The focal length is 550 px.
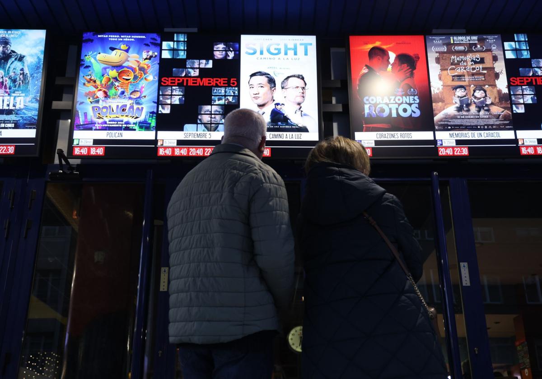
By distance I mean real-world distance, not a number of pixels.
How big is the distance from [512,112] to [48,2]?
3.60 meters

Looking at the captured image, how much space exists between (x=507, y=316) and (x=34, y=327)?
3.34 meters

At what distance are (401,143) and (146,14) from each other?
2200 millimetres

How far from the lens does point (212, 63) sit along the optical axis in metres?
4.27

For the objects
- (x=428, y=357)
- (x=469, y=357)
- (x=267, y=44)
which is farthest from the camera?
(x=267, y=44)

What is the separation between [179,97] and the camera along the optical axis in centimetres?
415

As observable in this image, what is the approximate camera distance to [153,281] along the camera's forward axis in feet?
12.9

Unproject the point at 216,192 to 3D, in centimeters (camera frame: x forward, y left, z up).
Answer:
(209, 21, -1)

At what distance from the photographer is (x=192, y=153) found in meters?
4.00

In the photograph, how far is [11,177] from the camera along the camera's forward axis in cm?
411

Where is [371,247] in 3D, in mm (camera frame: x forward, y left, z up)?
(2021, -366, -212)

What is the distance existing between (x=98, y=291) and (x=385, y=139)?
235cm

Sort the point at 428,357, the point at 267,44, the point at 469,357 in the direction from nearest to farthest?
the point at 428,357 < the point at 469,357 < the point at 267,44

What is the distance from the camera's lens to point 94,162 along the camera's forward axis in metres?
4.23

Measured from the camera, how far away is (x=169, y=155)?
399 centimetres

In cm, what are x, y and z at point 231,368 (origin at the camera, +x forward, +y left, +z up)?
(189, 14, -61)

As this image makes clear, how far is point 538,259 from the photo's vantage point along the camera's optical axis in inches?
165

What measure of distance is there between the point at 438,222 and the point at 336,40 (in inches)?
68.2

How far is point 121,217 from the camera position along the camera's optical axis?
4184 mm

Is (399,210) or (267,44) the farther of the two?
(267,44)

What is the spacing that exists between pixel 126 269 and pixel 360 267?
97.1 inches

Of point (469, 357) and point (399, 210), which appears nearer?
point (399, 210)
